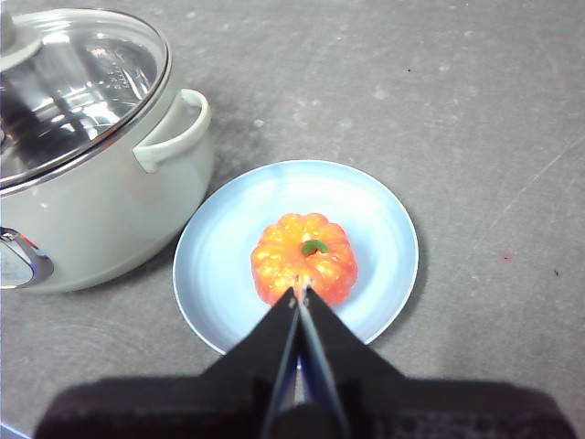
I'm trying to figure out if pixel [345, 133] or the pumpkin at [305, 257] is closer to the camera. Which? Looks like the pumpkin at [305, 257].
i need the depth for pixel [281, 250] 30.0 cm from the camera.
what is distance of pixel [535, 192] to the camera 37.3 cm, roughly.
